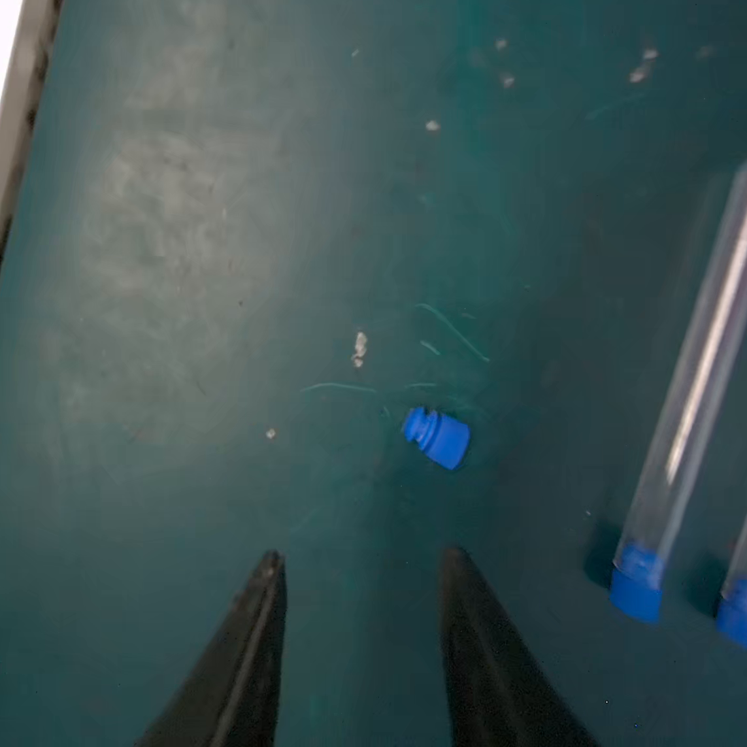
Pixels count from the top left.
Along the approach axis only, how far from the fingertips to the blue stopper at column 441, row 434 in meters? Digits only.
0.065
left or right to line up w/ the blue stopper at column 441, row 434?
right
